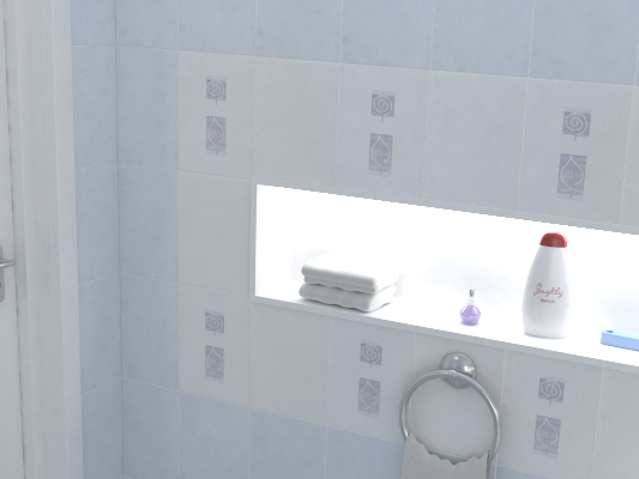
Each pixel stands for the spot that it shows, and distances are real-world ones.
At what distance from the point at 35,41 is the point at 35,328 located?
794 millimetres

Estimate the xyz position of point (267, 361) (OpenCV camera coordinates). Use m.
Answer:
(-0.15, 0.35, 3.03)

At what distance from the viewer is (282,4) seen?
9.21 ft

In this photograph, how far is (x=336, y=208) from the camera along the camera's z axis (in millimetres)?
3055

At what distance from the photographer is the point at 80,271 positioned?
121 inches

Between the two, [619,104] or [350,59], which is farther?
[350,59]

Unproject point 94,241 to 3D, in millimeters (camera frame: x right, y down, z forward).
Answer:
(-647, 7, 3118)

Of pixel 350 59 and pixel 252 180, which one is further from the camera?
pixel 252 180

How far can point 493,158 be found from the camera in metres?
2.59

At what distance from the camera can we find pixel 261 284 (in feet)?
9.94

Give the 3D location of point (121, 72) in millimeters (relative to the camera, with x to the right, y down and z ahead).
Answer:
(-560, -474, 3100)

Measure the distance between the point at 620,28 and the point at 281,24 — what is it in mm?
891

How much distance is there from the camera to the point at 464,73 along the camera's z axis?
102 inches

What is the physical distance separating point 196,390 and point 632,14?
5.39 feet

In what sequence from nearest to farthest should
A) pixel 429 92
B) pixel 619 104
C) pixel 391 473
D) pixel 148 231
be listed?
pixel 619 104 < pixel 429 92 < pixel 391 473 < pixel 148 231

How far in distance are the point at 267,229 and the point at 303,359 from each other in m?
0.38

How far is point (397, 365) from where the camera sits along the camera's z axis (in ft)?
9.27

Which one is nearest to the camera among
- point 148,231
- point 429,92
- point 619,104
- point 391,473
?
point 619,104

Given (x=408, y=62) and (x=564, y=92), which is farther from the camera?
(x=408, y=62)

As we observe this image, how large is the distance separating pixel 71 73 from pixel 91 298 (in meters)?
0.65

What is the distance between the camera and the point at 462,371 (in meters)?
2.71

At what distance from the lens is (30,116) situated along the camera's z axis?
9.62ft

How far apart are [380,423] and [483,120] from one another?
34.6 inches
